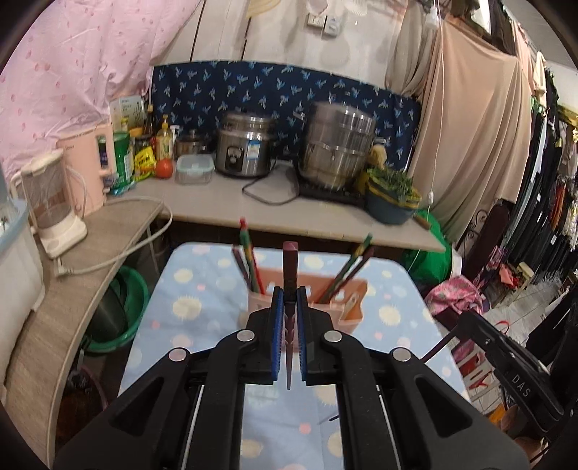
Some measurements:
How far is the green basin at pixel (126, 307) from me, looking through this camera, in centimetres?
about 57.1 centimetres
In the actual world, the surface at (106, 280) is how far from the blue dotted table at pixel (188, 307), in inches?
about 7.2 inches
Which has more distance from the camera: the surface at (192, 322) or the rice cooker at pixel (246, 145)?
the rice cooker at pixel (246, 145)
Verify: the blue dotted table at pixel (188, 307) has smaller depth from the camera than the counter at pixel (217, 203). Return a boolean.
true
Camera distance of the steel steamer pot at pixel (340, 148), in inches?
about 28.8 inches
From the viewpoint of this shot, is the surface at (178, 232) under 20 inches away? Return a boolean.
false
